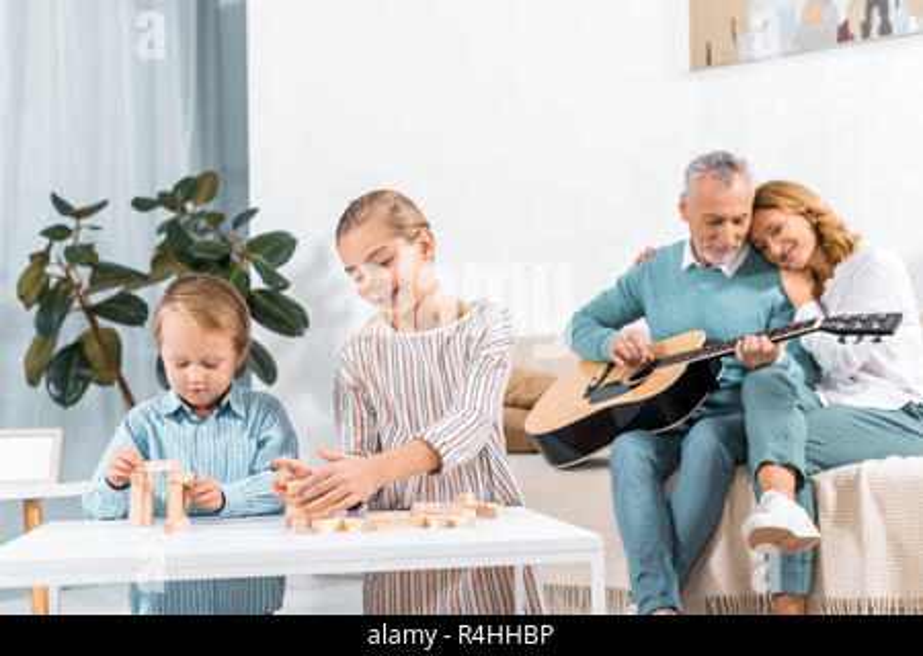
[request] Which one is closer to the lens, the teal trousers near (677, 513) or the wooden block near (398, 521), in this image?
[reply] the wooden block
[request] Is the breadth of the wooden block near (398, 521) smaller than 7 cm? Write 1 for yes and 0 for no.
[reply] 1
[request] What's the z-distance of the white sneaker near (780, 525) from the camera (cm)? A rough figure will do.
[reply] roughly 367 cm
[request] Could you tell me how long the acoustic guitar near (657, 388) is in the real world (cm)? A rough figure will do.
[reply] roughly 101 cm
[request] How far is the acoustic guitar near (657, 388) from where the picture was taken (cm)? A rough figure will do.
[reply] roughly 389 cm
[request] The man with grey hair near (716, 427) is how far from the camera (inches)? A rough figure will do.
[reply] roughly 154 in
